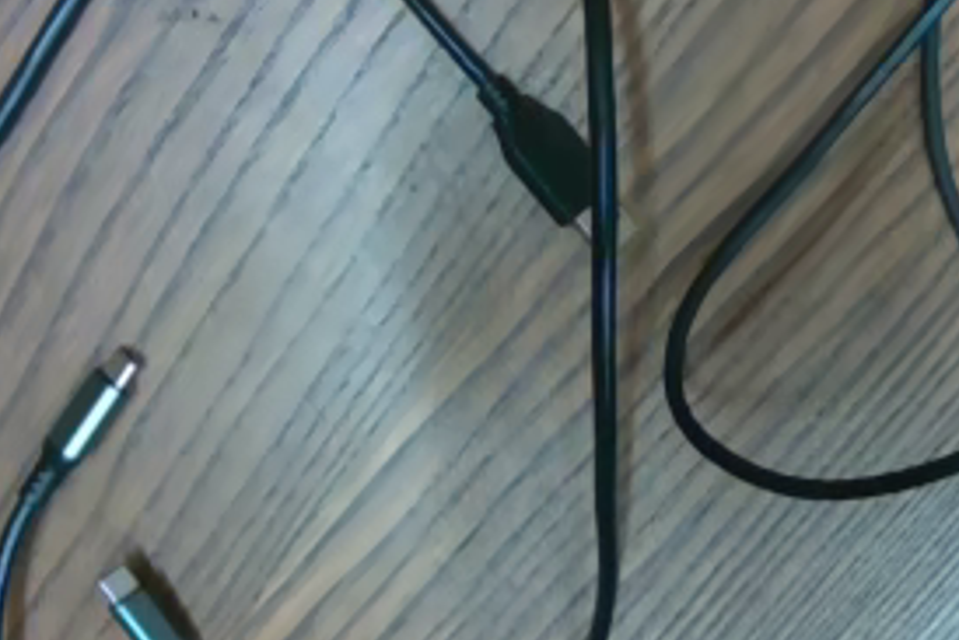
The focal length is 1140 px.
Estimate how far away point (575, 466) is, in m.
0.291
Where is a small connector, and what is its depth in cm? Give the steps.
Location: (99, 396)
Edges: (59, 458), (130, 351)
Size in the image = √((130 − 59)² + (458 − 351)²) = 128 px
True size ≈ 3.1 cm
Depth = focal length × true size / size in the image = 1140 × 3.1 / 128 = 27.6 cm
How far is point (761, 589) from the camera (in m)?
0.303
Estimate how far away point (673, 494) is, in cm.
29.4
